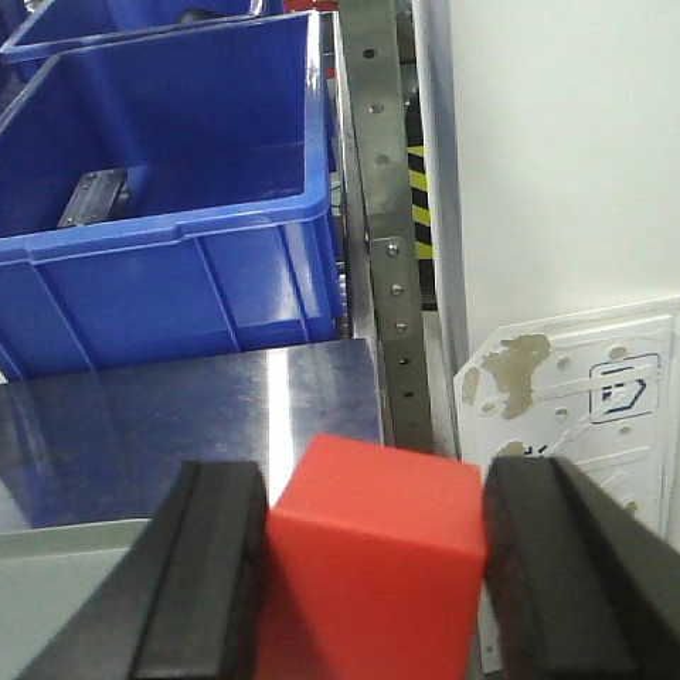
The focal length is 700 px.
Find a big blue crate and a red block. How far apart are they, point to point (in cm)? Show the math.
Big blue crate: at (218, 265), depth ≈ 60.7 cm
Red block: at (376, 527), depth ≈ 9.3 cm
Gap in the image plane ≈ 15.3 cm
Depth gap = 60.7 − 9.3 = 51.4 cm
Straight-line distance = √(gap in the image plane² + depth gap²) = √(15.3² + 51.4²) = 53.6 cm
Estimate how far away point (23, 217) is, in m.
0.76
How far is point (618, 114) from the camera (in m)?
0.79
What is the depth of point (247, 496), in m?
0.09
